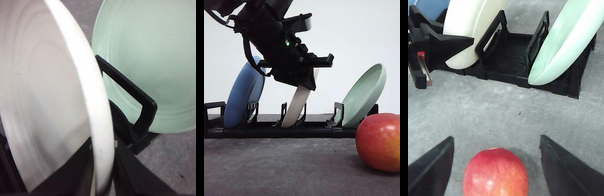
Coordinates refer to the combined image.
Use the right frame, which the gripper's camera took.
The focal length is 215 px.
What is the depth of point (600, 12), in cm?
21.5
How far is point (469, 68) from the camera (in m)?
0.411
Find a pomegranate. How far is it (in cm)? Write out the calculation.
Pixel: (495, 177)
Opposite edges: (463, 177), (528, 177)
Size in pixels = 528 − 463 = 65 px
True size ≈ 7.6 cm
Depth = focal length × true size / size in pixels = 215 × 7.6 / 65 = 25.1 cm
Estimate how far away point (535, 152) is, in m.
0.305
